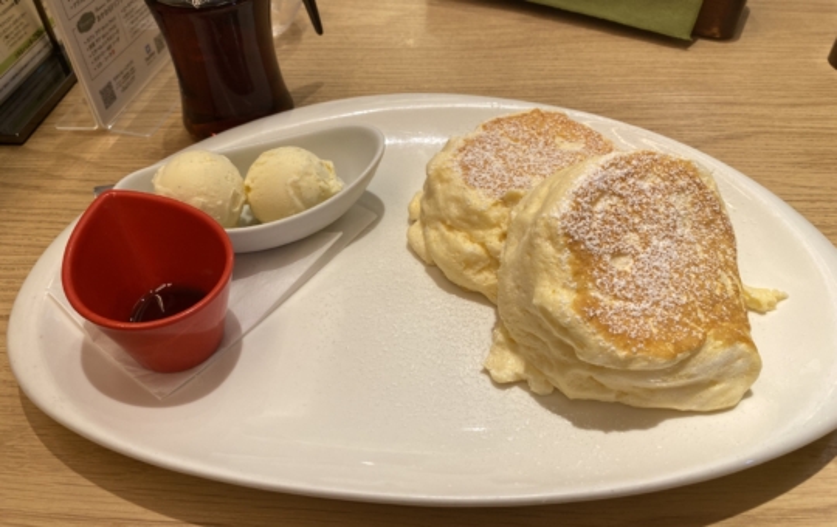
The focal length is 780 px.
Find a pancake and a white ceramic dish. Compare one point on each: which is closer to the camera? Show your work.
Pancake: pixel (626, 287), depth ≈ 31.4 cm
White ceramic dish: pixel (326, 146), depth ≈ 43.4 cm
Compare the depths: 31.4 < 43.4
Answer: pancake
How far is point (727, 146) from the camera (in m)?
0.494
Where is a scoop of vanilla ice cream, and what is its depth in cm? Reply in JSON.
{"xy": [289, 183], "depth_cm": 38.7}
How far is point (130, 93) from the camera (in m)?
0.531
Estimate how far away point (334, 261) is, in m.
0.401
